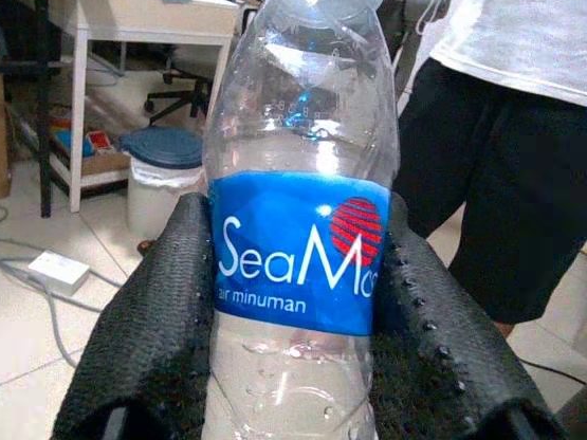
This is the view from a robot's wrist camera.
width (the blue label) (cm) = 2.9
